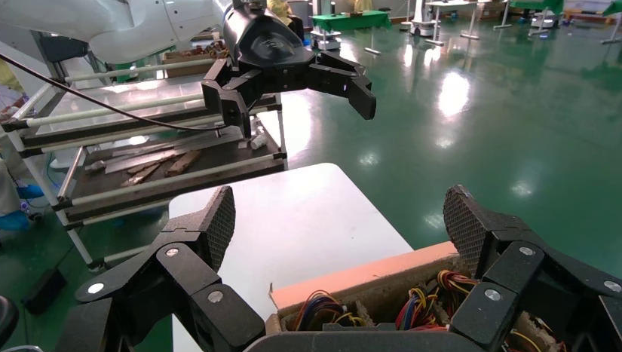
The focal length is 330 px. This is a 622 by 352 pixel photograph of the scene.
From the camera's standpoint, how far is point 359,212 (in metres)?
0.977

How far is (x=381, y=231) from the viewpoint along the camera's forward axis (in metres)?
0.905

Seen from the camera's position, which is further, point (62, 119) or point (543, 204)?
point (543, 204)

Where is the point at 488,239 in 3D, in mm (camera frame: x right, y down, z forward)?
(61, 22, 110)

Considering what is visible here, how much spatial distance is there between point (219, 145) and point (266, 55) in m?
1.745

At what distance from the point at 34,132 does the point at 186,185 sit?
677mm

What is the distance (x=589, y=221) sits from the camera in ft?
6.528

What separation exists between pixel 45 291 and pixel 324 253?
1796 millimetres

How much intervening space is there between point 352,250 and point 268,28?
0.638m

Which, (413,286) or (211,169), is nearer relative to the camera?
(413,286)

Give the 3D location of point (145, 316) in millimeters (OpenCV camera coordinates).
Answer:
(-48, 41, 96)

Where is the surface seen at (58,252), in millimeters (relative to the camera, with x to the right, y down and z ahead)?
(-1640, 495, 2141)

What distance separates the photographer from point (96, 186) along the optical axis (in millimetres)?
1759

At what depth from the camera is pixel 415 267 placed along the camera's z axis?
42.6 cm

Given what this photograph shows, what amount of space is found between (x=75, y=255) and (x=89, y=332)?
2.533 metres

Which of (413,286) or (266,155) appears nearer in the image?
(413,286)

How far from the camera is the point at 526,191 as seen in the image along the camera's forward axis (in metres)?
2.265

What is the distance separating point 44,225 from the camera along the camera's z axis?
2.374 meters

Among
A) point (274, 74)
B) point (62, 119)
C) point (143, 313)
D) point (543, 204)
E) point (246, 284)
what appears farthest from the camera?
point (543, 204)

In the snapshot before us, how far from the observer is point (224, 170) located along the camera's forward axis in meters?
1.769

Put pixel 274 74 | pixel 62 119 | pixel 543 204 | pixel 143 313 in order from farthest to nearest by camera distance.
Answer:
pixel 543 204 > pixel 62 119 > pixel 274 74 > pixel 143 313

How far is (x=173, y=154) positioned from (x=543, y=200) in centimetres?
240.9

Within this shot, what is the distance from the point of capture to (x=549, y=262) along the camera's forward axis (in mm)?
96
